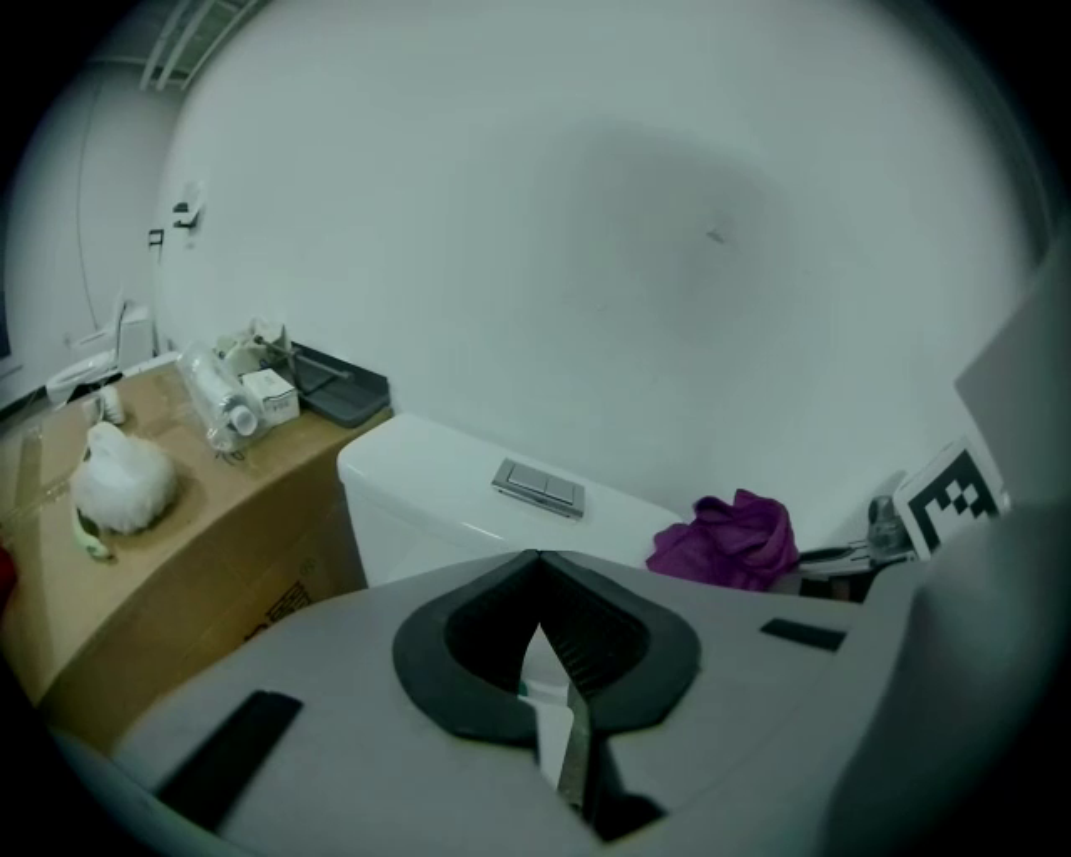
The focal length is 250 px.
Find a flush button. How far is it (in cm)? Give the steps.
Pixel: (541, 487)
Opposite edges: (496, 472), (584, 505)
Size in pixels = sqrt((584 - 496)^2 + (505 - 472)^2) = 94 px
Actual size: about 8.8 cm
Distance = focal length * actual size / size in pixels = 250 * 8.8 / 94 = 23.4 cm
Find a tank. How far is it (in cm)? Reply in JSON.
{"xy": [419, 487], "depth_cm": 20.1}
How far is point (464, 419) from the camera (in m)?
0.403
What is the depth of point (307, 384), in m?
0.370
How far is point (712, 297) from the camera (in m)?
0.266
